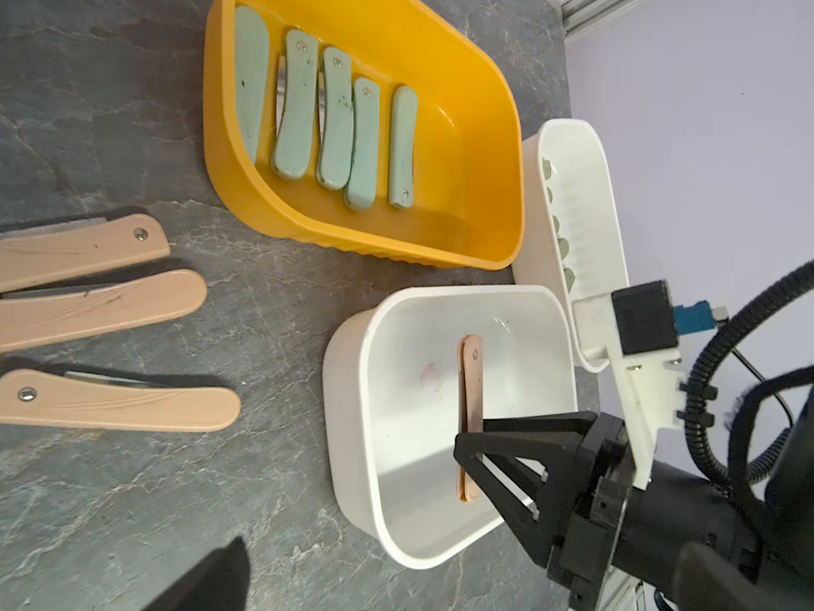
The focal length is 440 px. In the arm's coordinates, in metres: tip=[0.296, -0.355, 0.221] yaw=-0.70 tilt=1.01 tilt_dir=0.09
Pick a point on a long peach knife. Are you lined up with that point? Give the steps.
Long peach knife: pixel (23, 320)
Going straight down, the gripper lands at: (157, 477)
Offset right in the image ≈ -0.060 m
Offset up in the image ≈ 0.068 m
Image right, in the arm's axes = (cos(yaw), sin(yaw)) = (cos(-0.70), sin(-0.70)) = (0.765, -0.644)
Image up, in the arm's axes = (-sin(yaw), cos(yaw)) = (0.644, 0.765)
Move = offset right × image right + offset up × image up = -0.060 × (0.765, -0.644) + 0.068 × (0.644, 0.765) = (-0.002, 0.091) m
Goal = tip + move = (0.296, -0.355) + (-0.002, 0.091) = (0.294, -0.264) m
Distance to move = √((-0.002)² + 0.091²) = 0.091 m
Lined up (within 0.02 m)? 0.091 ≥ 0.02, so no
